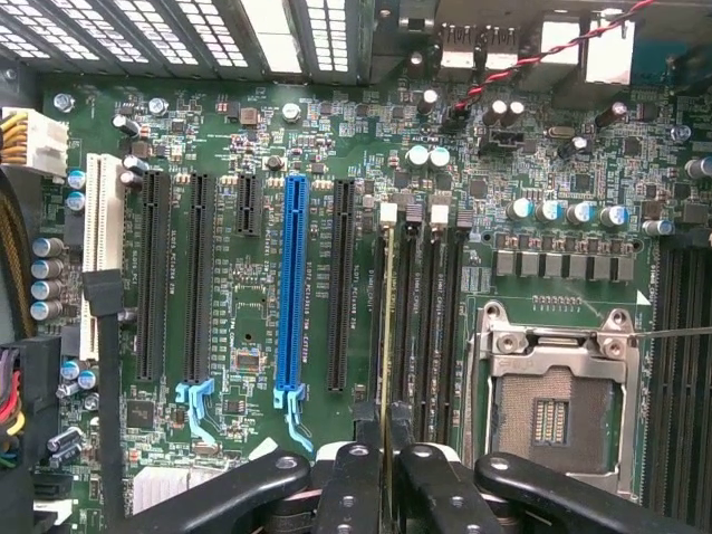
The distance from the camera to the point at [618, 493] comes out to 19.1 centimeters.
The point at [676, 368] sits 19.3 centimeters from the camera.
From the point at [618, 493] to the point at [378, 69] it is 21.4 centimeters.
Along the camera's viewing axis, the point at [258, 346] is 19.4 centimeters out.
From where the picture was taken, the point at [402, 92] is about 19.3 centimeters away.
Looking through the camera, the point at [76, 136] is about 19.3 centimeters away.
